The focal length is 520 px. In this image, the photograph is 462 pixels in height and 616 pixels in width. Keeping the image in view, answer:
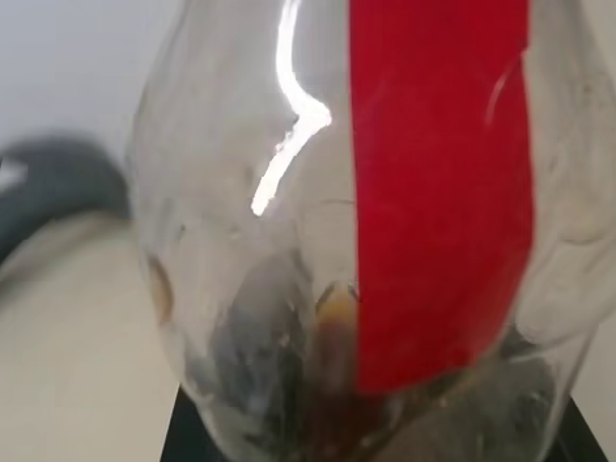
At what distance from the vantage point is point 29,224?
1.094 feet

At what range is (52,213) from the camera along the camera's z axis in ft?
1.12

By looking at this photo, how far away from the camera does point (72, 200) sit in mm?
341

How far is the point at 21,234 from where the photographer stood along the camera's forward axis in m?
0.34

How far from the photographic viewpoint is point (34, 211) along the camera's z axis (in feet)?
1.09

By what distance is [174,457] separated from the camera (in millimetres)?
63
